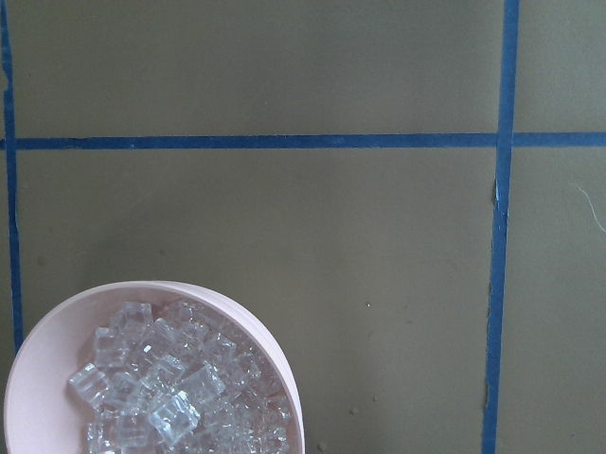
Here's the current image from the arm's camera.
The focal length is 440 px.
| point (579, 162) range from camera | 314 mm. |
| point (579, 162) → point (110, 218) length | 368 mm. |
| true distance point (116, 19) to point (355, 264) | 276 mm. |
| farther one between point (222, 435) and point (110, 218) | Point (110, 218). |
